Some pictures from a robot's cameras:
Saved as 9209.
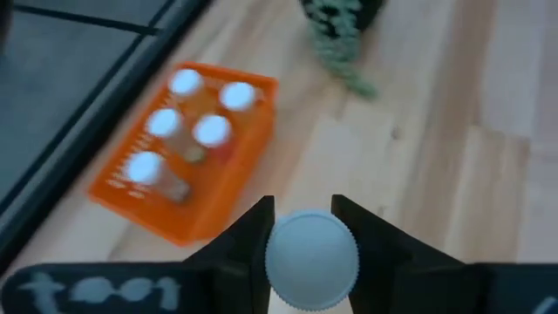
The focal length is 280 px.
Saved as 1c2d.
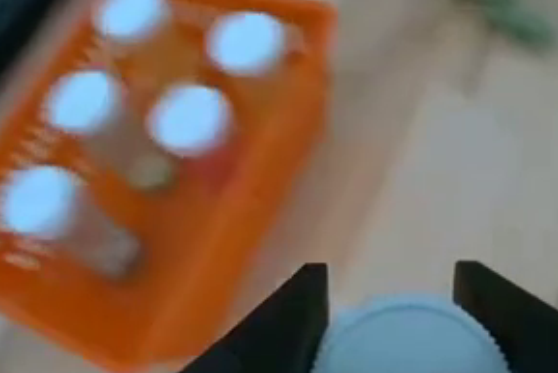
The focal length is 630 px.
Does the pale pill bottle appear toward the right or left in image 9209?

Left

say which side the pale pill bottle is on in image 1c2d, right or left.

Left

